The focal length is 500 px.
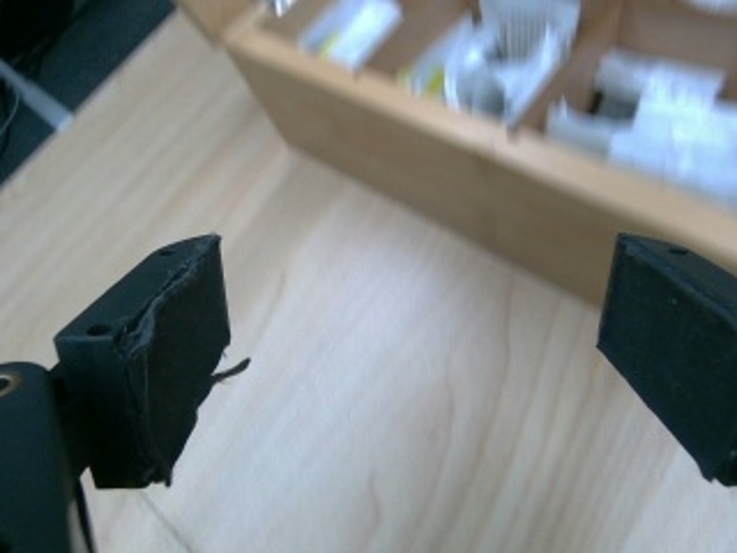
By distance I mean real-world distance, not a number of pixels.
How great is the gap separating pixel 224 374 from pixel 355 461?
78 mm

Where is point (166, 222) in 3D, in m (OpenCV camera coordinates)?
(-0.118, -0.032, 0.295)

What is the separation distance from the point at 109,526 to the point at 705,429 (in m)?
0.24

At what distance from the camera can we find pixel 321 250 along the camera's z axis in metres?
0.25

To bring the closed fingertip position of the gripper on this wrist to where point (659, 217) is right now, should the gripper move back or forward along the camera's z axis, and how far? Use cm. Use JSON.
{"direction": "forward", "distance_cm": 2.0}

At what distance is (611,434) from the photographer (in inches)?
7.06

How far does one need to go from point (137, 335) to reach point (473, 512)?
0.16 metres

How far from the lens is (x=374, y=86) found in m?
0.19

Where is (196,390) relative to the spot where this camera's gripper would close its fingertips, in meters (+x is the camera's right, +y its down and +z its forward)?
(-0.039, 0.016, -0.033)

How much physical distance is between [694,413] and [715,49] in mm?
158

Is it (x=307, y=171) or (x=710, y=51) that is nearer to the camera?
(x=710, y=51)

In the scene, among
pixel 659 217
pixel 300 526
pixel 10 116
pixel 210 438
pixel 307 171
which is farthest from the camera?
pixel 10 116

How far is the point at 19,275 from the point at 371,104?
26.0 centimetres

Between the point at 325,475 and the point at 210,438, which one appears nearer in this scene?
the point at 325,475

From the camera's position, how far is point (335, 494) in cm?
19.9

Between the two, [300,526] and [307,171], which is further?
[307,171]

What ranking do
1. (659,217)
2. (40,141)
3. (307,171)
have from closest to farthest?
(659,217) < (307,171) < (40,141)

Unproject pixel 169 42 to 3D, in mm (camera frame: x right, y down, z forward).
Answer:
(-150, -177, 379)

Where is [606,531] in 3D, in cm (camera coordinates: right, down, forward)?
(8.1, 8.7, 16.7)

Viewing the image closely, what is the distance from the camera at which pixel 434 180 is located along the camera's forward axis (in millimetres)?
202

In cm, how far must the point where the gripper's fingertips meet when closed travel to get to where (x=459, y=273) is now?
11.8

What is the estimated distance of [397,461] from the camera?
0.650 feet

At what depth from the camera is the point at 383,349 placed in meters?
0.22

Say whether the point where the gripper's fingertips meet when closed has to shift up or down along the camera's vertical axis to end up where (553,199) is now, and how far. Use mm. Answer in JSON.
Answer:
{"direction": "up", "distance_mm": 26}

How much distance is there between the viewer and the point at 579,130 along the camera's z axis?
156 millimetres

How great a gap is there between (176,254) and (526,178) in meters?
0.11

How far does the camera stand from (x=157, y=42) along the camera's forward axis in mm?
383
